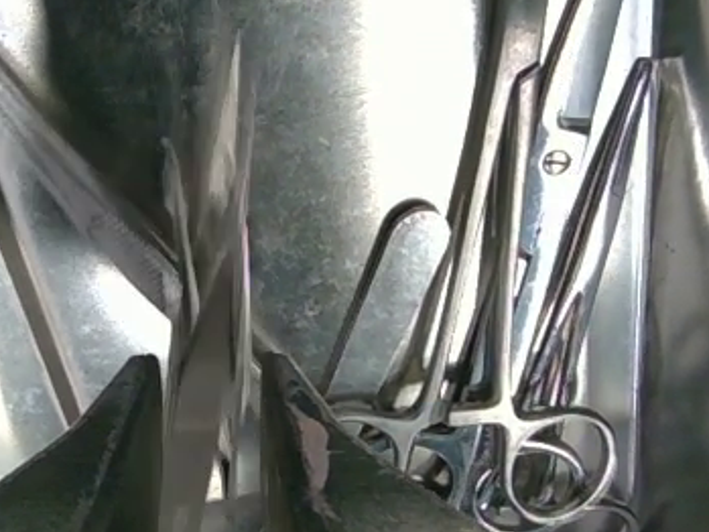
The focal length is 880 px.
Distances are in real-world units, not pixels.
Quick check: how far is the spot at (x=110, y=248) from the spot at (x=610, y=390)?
Around 4.4 inches.
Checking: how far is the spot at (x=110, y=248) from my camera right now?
About 6.2 inches.
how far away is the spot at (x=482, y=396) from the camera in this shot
Its depth is about 7.3 inches.
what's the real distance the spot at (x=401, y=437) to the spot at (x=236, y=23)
About 3.6 inches.
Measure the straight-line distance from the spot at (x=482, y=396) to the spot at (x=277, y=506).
It comes to 3.1 inches.
